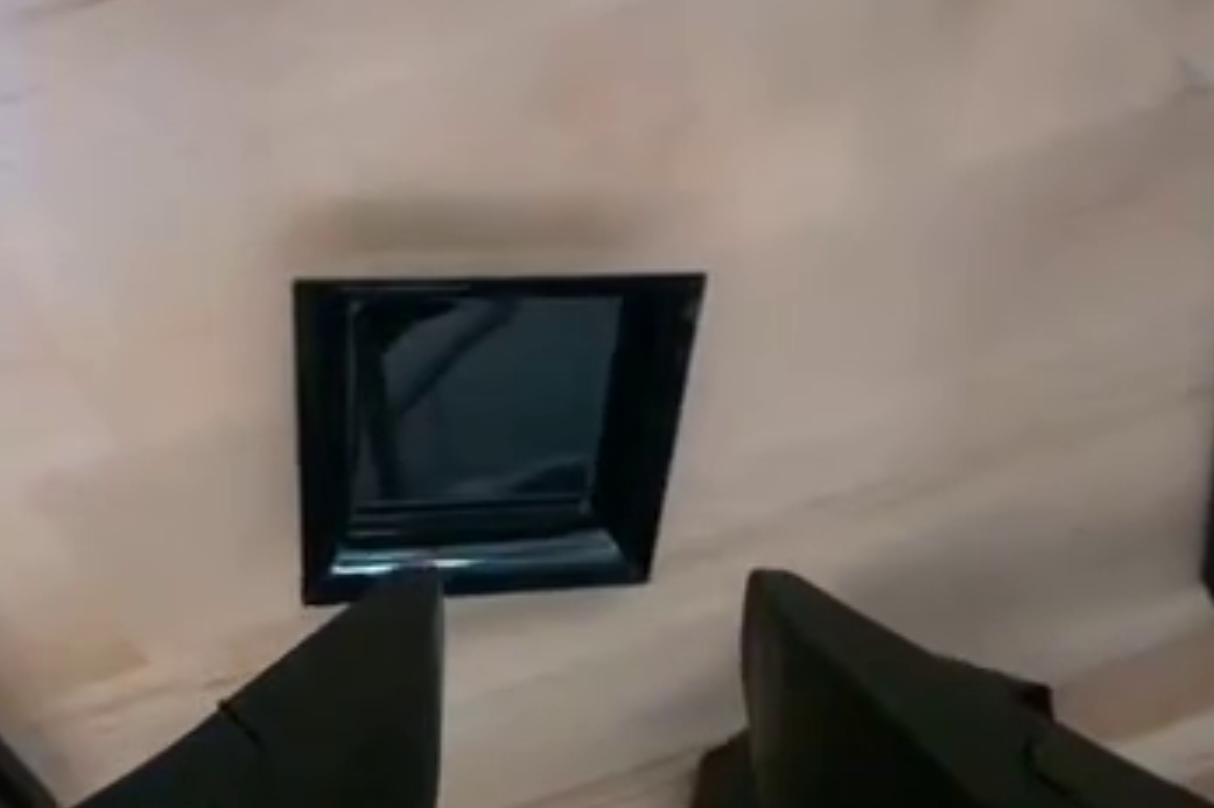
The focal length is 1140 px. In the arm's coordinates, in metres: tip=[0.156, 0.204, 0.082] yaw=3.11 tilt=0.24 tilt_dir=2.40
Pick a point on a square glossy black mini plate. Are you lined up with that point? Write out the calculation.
Square glossy black mini plate: at (484, 386)
Going straight down, the gripper lands at: (480, 304)
Gap right in the image ≈ 0.001 m
Gap up in the image ≈ -0.017 m
Image right, in the arm's axes = (cos(yaw), sin(yaw)) = (cos(3.11), sin(3.11)) = (-1.000, 0.032)
Image up, in the arm's axes = (-sin(yaw), cos(yaw)) = (-0.032, -1.000)
Move = gap right × image right + gap up × image up = 0.001 × (-1.000, 0.032) + (-0.017) × (-0.032, -1.000) = (0.000, 0.017) m
Goal = tip + move = (0.156, 0.204) + (0.000, 0.017) = (0.156, 0.221) m
Length of the move = √(0.000² + 0.017²) = 0.017 m
Lined up (within 0.02 m)? 0.017 < 0.02, so yes
